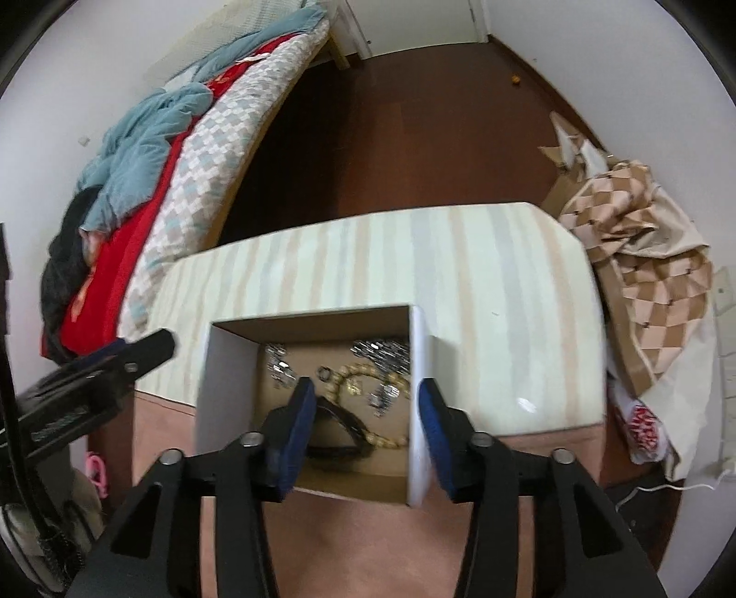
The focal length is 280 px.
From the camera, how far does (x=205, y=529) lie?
0.740ft

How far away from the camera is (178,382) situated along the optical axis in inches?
12.13

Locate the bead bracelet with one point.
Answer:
[351,372]

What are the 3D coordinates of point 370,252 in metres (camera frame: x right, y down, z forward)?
(0.004, -0.058, 0.275)

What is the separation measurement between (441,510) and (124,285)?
0.575 metres

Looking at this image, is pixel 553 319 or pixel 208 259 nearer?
pixel 553 319

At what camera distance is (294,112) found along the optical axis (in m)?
1.348

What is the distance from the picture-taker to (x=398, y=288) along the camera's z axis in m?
0.254

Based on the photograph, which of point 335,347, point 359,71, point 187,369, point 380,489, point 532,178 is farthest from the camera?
point 359,71

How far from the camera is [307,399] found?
0.330ft

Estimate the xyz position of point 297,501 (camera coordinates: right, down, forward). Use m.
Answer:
(-0.063, 0.174, 0.213)

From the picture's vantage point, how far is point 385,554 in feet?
0.569

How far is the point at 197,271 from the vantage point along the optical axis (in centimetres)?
36.7

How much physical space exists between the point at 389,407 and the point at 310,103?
1.770 meters

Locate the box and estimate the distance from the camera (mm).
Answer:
(416, 353), 156 mm

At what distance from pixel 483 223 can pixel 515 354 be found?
0.413 ft

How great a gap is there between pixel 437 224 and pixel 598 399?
0.218 meters

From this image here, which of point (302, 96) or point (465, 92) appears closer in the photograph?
point (465, 92)

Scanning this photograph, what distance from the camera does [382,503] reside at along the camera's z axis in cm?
13.1
